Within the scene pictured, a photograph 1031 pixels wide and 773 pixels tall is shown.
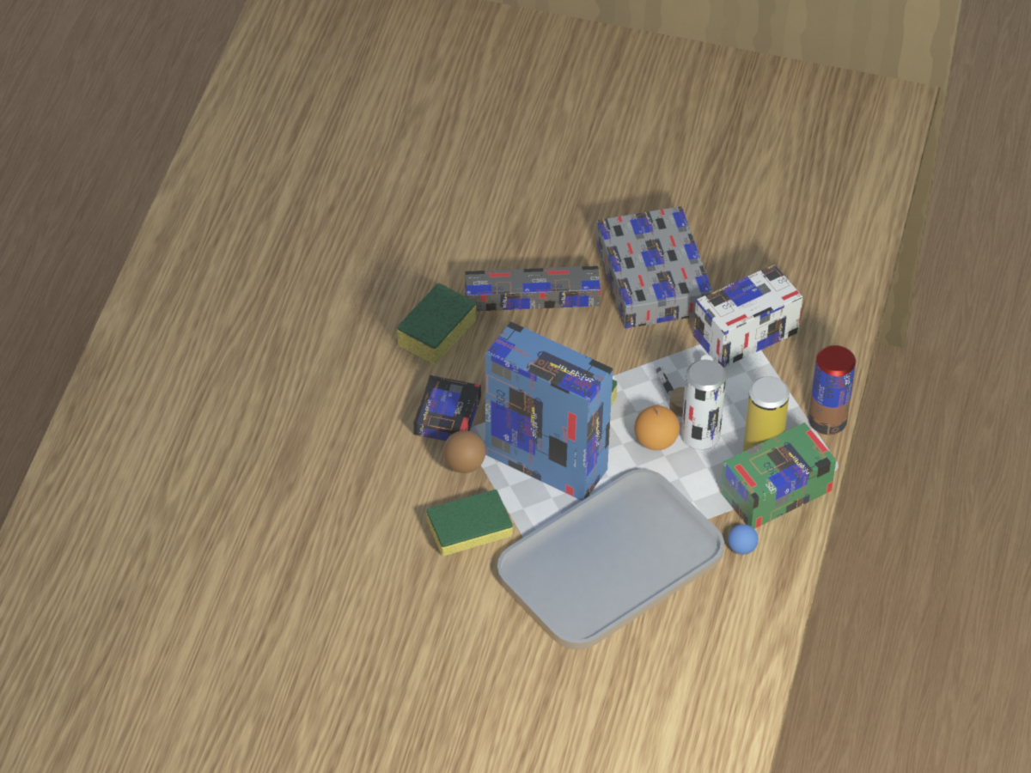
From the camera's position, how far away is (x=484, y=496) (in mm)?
4002

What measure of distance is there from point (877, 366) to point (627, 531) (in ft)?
3.591

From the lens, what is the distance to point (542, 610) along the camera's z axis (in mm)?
3912

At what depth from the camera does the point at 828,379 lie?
4.010 metres

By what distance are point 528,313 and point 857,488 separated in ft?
2.685

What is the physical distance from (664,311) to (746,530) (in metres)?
0.402

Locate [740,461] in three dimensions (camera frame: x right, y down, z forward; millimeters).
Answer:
(296, 99, 3985)

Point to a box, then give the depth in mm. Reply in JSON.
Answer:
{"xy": [446, 408], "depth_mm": 4093}

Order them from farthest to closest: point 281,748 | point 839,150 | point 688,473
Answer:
point 839,150
point 688,473
point 281,748

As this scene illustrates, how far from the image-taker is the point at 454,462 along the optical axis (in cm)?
402.3

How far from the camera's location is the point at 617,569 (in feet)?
12.976

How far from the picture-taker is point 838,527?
4758 millimetres

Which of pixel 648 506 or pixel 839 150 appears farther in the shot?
pixel 839 150

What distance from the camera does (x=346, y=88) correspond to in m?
4.516

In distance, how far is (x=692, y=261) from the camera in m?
4.240

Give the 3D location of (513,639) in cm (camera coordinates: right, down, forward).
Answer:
(-0.3, 32.5, 388.8)

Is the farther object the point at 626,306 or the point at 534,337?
the point at 626,306

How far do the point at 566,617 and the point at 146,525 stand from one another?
0.573 metres
